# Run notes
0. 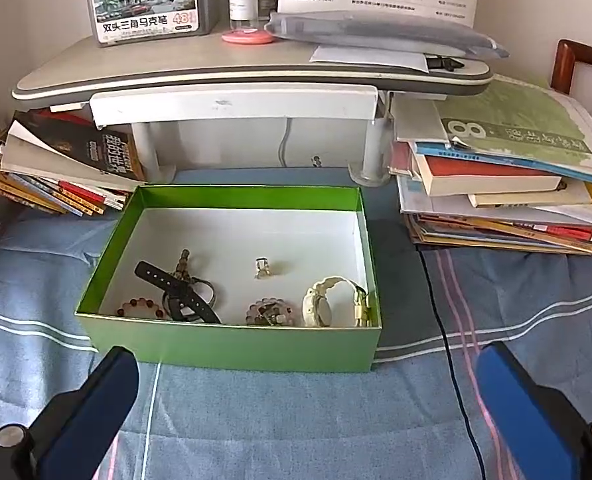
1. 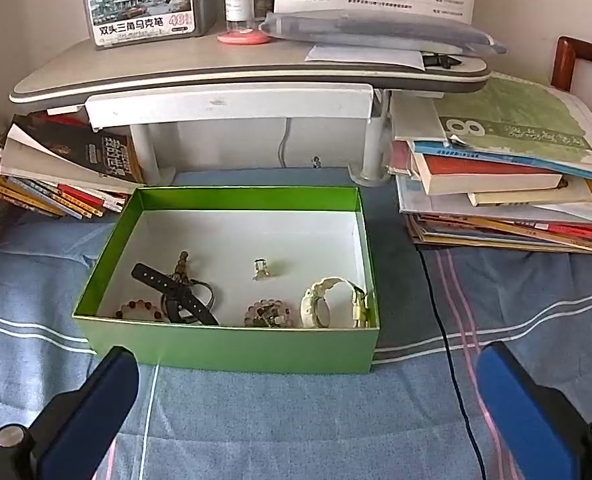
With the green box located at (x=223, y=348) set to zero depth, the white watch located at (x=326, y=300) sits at 7.1 centimetres.
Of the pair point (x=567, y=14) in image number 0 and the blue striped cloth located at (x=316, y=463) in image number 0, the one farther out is point (x=567, y=14) in image number 0.
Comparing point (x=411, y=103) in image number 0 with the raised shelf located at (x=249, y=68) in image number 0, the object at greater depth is point (x=411, y=103) in image number 0.
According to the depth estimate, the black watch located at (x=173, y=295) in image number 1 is 35.1 centimetres from the camera.
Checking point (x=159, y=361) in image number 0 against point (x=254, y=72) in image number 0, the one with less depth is point (x=254, y=72) in image number 0.
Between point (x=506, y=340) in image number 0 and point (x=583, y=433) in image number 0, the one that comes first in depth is point (x=583, y=433) in image number 0.
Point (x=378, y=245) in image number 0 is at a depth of 50.0 centimetres.
